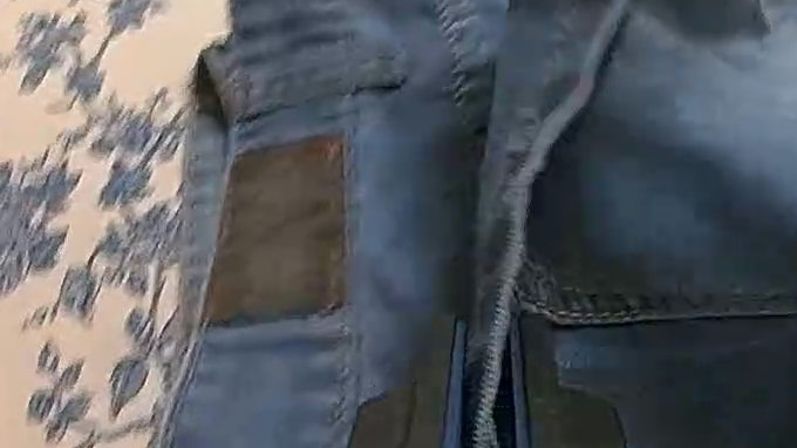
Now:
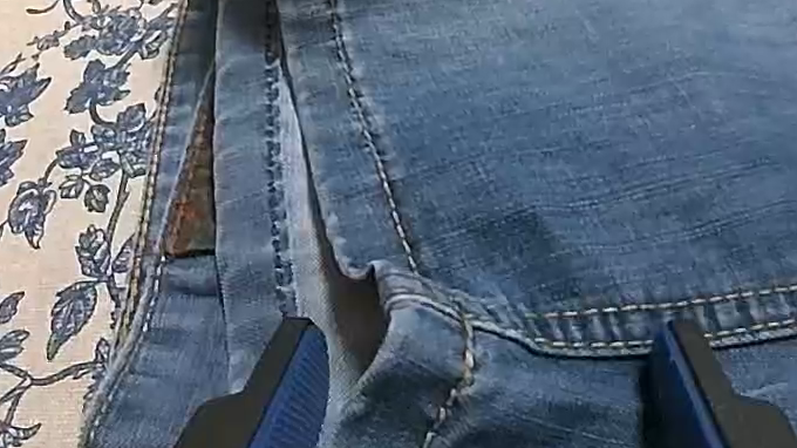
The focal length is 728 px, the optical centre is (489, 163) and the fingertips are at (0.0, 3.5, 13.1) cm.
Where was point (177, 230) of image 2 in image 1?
[213, 309]
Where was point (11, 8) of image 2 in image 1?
[32, 102]
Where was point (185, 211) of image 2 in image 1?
[220, 294]
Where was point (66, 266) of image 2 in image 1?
[117, 341]
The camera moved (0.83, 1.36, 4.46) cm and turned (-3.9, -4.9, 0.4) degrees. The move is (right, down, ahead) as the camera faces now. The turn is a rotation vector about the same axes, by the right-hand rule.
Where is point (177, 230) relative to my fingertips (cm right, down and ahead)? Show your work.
Match in image 1: (213, 309)
Lens distortion: large, but it has little effect on this depth
Without the rotation = (213, 309) rotated by (3.9, 4.9, -0.4) degrees = (286, 256)
Shift in x = 286 - 177 = 109 px
Pixels from centre = 286 - 489 = -203 px
Depth = (focal length * move right - pixels from centre * move ahead) / shift = (728 * 0.83 - (-203) * 4.46) / 109 = (604.24 - (-905.38)) / 109 = 1509.62 / 109 = 13.8 cm
Right of the camera ≈ -6.4 cm
Down from the camera ≈ 1.4 cm
From the fingertips = (right, down, depth) - fingertips = (-6.4, 1.4, 13.8) - (0.0, 3.5, 13.1) = (-6.4, -2.1, 0.7) cm
Would closing now pinch that exact spot? no
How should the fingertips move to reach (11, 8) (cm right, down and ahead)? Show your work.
Match in image 1: (32, 102)
Lens distortion: too large to triangulate
Depth by eye ≈ 19.9 cm
Right of the camera ≈ -15.9 cm
Down from the camera ≈ -5.1 cm
From the fingertips = (right, down, depth) - fingertips = (-15.9, -5.1, 19.9) - (0.0, 3.5, 13.1) = (-15.9, -8.6, 6.8) cm
Would closing now pinch that exact spot? no
